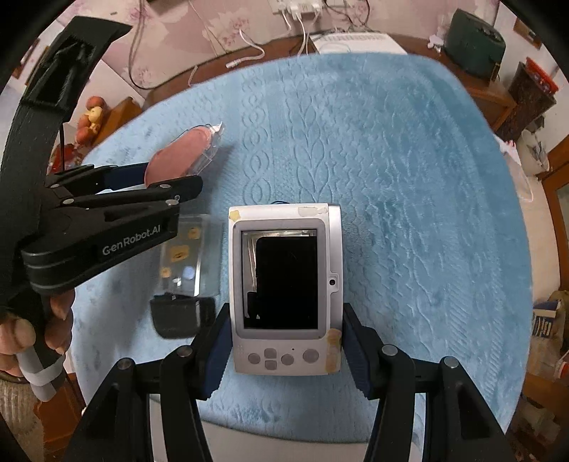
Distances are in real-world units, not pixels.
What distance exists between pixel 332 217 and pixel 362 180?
7.6 centimetres

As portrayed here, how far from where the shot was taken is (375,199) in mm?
151

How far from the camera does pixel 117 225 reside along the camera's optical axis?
0.218ft

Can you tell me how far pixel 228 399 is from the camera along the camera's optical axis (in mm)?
152

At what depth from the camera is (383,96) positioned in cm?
16.0

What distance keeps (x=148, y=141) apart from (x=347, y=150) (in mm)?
244

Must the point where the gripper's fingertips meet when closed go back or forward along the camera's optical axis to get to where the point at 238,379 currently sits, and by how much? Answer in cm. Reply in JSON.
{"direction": "forward", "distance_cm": 2.4}

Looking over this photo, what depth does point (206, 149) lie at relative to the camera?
0.474 feet

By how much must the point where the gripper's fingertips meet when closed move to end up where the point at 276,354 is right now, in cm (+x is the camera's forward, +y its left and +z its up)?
(-3.1, 0.7, -1.3)

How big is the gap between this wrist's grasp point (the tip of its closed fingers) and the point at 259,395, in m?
0.085

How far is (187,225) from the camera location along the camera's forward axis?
0.491ft

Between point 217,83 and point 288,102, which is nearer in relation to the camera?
point 288,102

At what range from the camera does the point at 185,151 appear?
0.144m

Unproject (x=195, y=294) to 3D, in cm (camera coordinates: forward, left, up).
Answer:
(14.5, 6.6, -3.1)

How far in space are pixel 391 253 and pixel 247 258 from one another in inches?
3.98

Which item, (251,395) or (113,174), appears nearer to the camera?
(113,174)

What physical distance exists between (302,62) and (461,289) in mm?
281

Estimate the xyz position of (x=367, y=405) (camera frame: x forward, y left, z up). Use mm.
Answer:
(130, -61, -118)

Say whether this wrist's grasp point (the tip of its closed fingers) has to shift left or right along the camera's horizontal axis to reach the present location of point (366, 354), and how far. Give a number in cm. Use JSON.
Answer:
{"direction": "right", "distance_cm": 2.8}

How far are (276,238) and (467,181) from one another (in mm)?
172

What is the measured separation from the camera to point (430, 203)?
141mm

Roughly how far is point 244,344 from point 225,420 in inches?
4.91

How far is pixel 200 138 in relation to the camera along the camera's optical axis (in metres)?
0.143

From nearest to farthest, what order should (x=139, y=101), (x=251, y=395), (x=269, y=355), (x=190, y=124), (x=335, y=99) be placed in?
(x=269, y=355) → (x=251, y=395) → (x=335, y=99) → (x=190, y=124) → (x=139, y=101)

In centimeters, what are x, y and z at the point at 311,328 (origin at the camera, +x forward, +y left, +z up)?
(9.8, -1.1, -3.6)

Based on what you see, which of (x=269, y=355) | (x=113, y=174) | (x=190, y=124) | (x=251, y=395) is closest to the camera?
(x=269, y=355)

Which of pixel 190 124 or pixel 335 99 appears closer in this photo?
pixel 335 99
